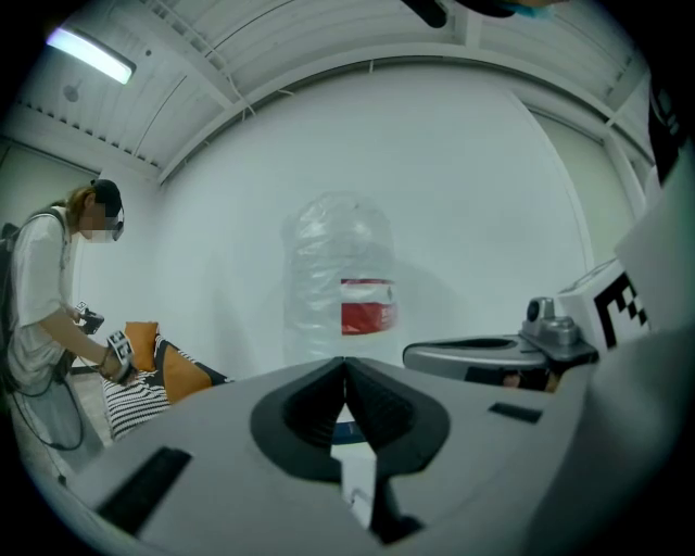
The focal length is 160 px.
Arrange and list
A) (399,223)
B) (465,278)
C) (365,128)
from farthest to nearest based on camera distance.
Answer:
(365,128) > (399,223) > (465,278)

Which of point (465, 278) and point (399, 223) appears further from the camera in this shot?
point (399, 223)

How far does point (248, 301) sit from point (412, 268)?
0.731 m

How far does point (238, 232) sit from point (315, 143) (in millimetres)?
638

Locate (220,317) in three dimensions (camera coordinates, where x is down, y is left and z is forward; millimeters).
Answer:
(224, 696, 763)

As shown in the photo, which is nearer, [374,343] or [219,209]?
[374,343]

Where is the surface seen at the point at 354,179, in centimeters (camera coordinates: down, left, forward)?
(-41.5, -3.2, 63.6)

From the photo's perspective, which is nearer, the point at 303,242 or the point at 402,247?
the point at 303,242

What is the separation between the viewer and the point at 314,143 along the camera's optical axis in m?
0.729

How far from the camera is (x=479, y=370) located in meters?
0.078

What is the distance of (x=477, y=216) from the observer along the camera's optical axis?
0.490 meters

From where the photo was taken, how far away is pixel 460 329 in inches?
18.20

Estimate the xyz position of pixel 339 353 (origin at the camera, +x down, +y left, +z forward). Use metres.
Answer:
(0.134, 0.014, 0.273)

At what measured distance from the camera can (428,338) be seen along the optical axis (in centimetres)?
48.6

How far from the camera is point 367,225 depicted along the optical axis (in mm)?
314

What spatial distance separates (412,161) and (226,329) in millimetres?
1210

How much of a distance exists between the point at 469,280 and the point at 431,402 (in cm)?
57.0

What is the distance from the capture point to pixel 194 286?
86.9 cm

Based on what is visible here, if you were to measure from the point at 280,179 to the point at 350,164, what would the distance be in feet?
1.233

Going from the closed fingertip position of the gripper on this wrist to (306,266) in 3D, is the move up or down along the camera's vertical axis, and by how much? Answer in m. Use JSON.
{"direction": "up", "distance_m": 0.073}

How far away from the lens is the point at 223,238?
82.6 centimetres

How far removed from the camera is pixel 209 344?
0.781 metres

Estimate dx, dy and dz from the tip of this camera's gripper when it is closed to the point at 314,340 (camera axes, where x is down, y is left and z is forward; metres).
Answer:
(0.061, 0.067, 0.172)

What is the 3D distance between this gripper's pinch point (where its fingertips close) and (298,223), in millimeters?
284

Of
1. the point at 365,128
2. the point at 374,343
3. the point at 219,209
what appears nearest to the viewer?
the point at 374,343

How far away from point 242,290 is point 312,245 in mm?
637

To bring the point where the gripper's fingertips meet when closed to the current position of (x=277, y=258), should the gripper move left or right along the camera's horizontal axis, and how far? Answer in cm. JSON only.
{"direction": "left", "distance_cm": 31.4}
